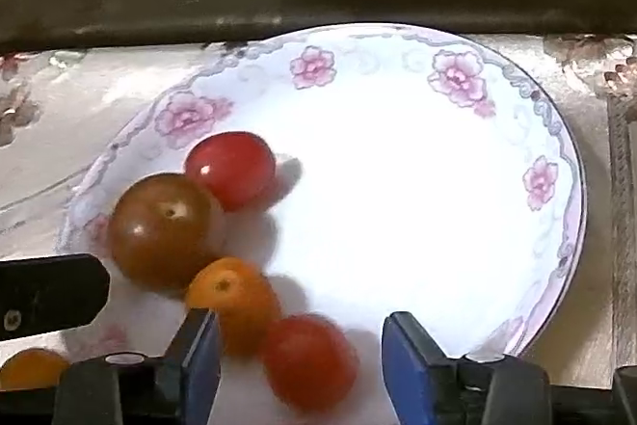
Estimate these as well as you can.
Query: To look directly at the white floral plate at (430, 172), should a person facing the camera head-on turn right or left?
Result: Left.
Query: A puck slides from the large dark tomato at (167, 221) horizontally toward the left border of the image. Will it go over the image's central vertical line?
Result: No.
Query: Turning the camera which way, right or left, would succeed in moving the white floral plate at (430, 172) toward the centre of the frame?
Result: Right.
